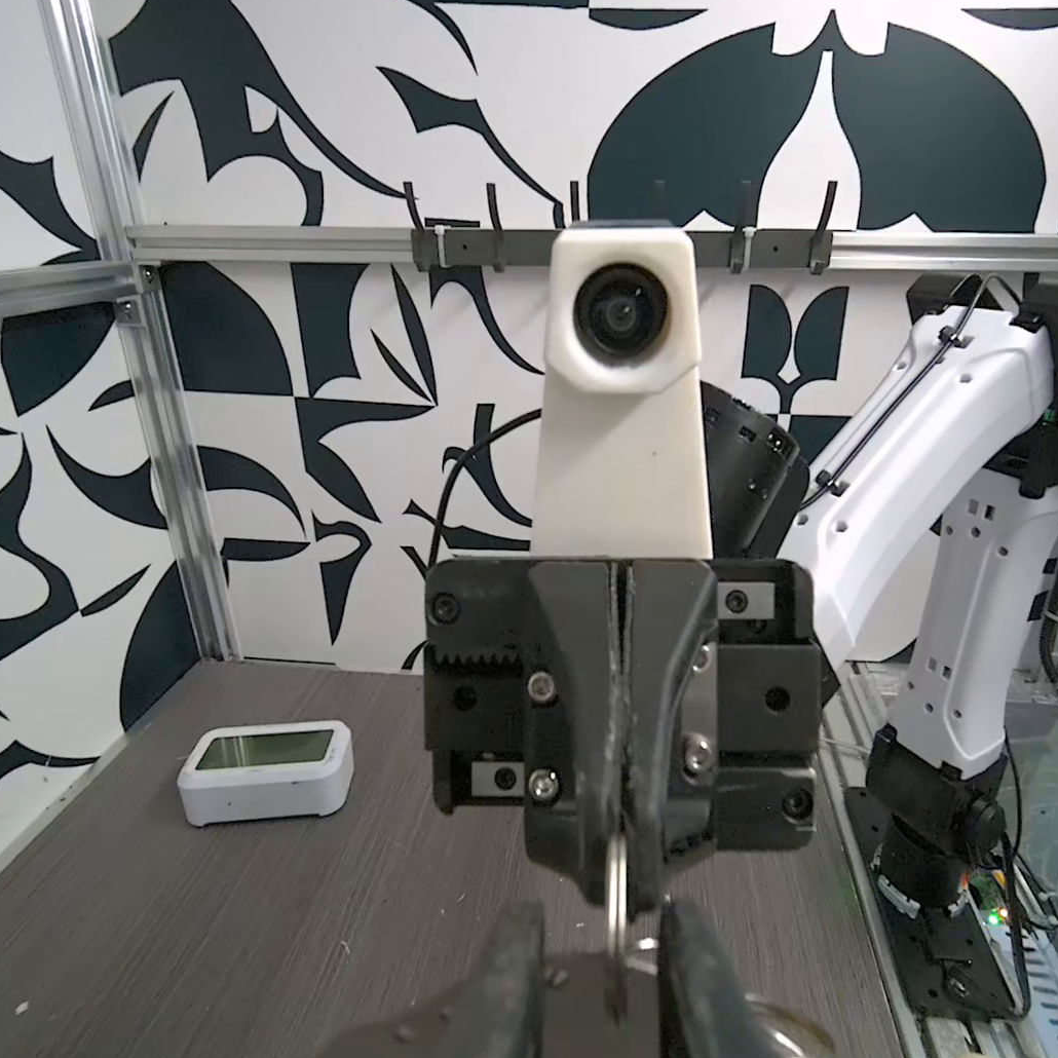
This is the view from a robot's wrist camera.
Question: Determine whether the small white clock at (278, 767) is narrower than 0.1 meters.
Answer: yep

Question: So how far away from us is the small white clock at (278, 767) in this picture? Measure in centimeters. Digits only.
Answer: 61.2

